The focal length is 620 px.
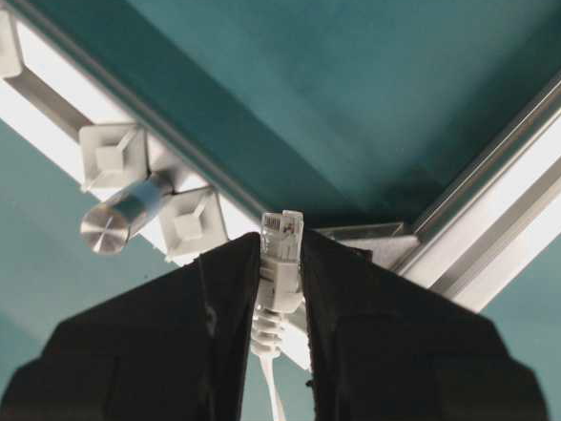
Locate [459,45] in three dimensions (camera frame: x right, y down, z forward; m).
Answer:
(0.062, -0.057, 0.217)

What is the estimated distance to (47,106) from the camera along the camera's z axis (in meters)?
0.200

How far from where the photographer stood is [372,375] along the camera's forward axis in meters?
0.076

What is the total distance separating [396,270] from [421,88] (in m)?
0.066

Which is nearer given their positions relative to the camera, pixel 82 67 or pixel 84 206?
pixel 82 67

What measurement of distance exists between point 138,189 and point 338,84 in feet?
0.283

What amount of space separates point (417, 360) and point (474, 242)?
0.439 ft

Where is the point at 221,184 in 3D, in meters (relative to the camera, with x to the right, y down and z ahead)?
(-0.019, -0.008, 0.204)

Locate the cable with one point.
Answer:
(280, 264)

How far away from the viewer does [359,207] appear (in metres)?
0.230

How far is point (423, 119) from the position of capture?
0.222 m

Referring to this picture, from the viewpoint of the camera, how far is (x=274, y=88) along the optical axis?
22.2 centimetres

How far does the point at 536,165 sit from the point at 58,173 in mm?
168

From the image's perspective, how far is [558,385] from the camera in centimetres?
24.1

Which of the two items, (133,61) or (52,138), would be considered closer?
(52,138)

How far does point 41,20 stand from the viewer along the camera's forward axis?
0.206 meters

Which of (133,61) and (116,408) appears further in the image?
(133,61)

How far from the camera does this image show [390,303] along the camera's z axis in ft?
0.312
